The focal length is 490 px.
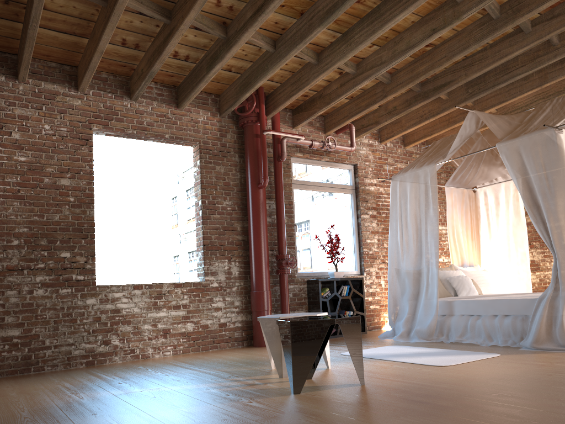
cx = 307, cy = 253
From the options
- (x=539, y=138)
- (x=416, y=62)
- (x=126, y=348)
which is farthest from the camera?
(x=416, y=62)

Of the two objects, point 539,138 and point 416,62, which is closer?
point 539,138

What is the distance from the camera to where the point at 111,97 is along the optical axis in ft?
18.8

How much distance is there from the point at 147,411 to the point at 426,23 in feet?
15.0

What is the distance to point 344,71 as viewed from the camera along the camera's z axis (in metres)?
6.19

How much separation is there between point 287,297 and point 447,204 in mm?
2696

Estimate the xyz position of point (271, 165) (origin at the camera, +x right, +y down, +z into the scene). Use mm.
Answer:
(-511, -1263, 6926)

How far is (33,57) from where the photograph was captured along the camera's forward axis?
5.28 meters

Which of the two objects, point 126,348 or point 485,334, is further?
point 126,348

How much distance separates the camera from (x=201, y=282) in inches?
243

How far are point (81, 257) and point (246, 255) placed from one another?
205cm

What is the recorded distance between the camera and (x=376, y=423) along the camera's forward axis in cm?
244

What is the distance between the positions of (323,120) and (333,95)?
1.14m

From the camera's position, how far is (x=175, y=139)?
6182mm

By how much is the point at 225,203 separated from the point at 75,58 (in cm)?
236

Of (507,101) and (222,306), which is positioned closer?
(222,306)

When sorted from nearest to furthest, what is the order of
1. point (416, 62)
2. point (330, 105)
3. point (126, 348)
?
point (126, 348)
point (416, 62)
point (330, 105)

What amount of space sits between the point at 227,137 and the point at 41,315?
10.4 ft

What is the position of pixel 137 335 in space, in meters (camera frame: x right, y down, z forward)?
(-1.96, 0.94, 5.65)

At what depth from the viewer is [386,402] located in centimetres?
287

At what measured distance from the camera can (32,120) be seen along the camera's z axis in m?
5.24

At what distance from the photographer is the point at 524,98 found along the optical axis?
733cm

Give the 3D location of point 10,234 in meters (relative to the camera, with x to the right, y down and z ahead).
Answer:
(-3.06, -0.20, 5.02)
